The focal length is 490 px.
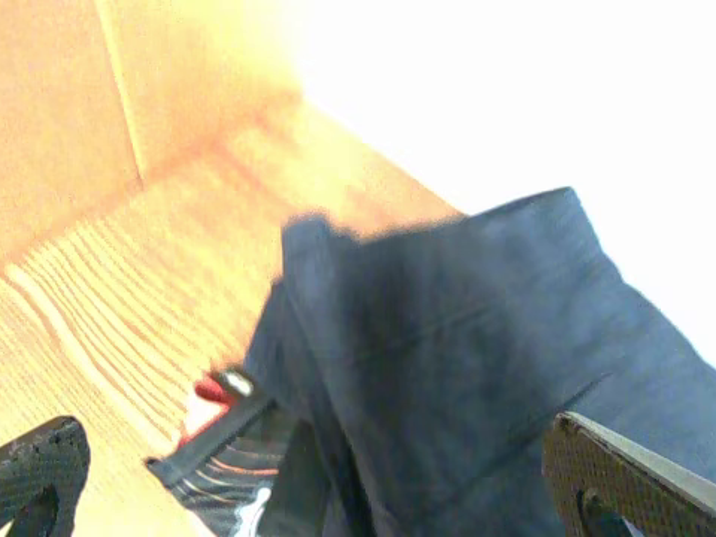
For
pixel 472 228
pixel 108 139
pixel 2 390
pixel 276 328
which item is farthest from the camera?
pixel 108 139

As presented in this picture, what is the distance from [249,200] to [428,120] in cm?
18.6

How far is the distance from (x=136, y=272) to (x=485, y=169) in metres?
0.321

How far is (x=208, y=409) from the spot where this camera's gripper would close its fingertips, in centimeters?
21.1

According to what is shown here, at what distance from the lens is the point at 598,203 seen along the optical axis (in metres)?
0.413

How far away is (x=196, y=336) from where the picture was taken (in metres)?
0.360

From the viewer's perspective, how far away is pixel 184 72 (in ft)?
1.279

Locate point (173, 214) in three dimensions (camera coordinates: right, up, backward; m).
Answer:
(-0.163, 0.048, -0.416)

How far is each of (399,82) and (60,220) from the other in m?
0.326

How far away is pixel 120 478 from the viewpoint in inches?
11.79

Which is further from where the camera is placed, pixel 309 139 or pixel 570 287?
pixel 309 139

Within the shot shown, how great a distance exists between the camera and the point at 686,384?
0.258 meters

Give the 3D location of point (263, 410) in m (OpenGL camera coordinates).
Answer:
(-0.056, -0.084, -0.280)

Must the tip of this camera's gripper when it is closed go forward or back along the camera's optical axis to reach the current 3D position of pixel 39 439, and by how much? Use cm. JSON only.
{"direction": "back", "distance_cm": 2.0}

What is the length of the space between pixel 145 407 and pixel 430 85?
1.181 feet

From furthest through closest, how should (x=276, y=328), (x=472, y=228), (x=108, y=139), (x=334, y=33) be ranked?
(x=334, y=33) → (x=108, y=139) → (x=472, y=228) → (x=276, y=328)

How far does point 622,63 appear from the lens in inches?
13.58

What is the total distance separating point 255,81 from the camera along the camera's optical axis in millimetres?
467

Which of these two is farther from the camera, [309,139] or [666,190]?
[309,139]

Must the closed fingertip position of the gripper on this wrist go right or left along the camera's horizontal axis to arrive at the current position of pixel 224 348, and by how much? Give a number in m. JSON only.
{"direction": "left", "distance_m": 0.093}

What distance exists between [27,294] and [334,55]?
36.2cm

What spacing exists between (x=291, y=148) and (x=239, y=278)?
0.536ft

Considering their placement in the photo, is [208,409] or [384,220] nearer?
[208,409]

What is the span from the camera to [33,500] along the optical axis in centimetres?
7.4

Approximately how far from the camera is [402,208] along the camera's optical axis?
477 mm

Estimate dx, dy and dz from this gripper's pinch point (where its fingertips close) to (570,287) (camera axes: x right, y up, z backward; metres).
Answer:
(0.121, 0.024, -0.172)

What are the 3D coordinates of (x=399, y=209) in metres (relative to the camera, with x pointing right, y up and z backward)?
(0.039, 0.057, -0.475)
